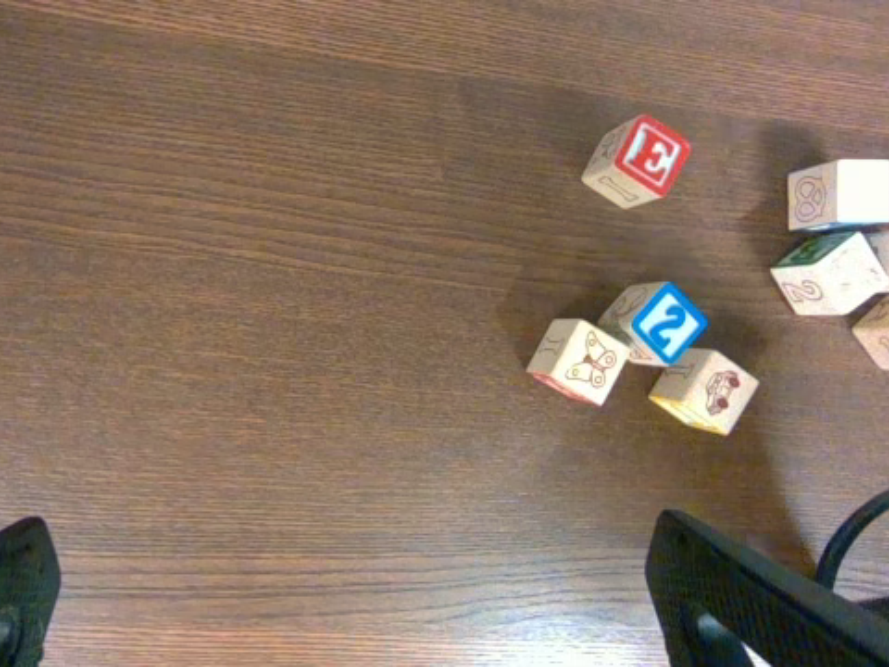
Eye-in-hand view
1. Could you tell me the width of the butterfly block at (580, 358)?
approx. 4cm
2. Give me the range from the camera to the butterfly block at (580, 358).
approx. 28cm
